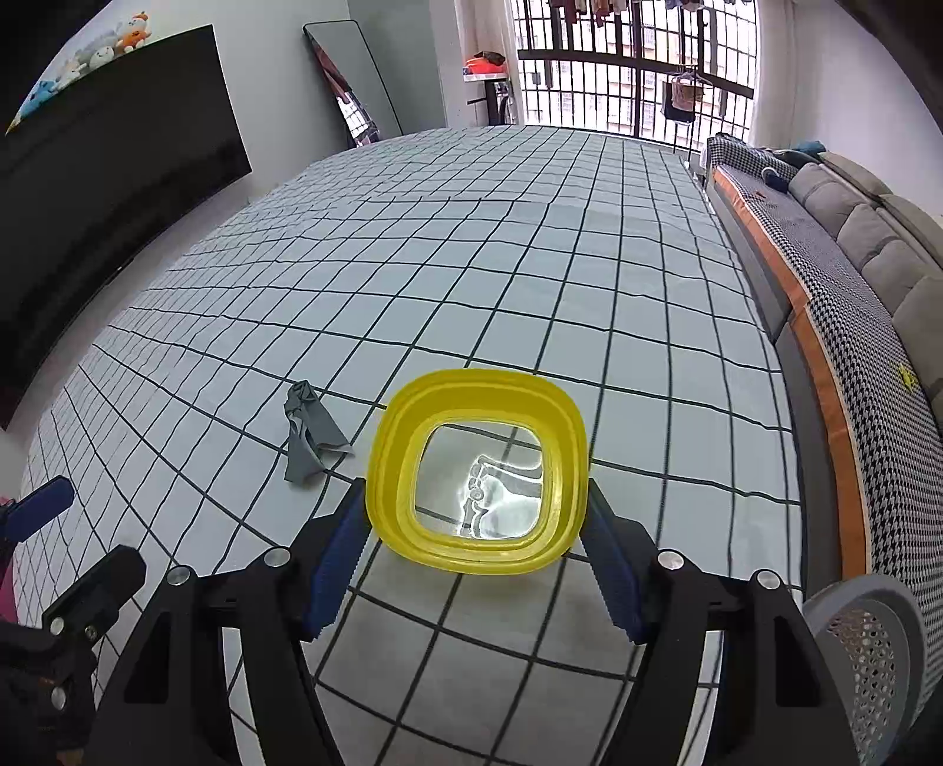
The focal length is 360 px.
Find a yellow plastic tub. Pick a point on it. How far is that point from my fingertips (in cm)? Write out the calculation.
Where the fingertips would meet: at (476, 501), depth ~ 12.9 cm
Yellow plastic tub: at (443, 397), depth ~ 13.3 cm
Forward = object depth - fingertip depth = 13.3 - 12.9 = 0.4 cm
Right of the fingertips ~ -1.2 cm
Down from the fingertips ~ -3.8 cm
Distance = sqrt(forward**2 + right**2 + down**2) = sqrt(0.4**2 + (-1.2)**2 + (-3.8)**2) = 4.0 cm
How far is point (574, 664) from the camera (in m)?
0.109
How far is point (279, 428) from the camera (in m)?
0.194
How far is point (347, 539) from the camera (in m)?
0.090
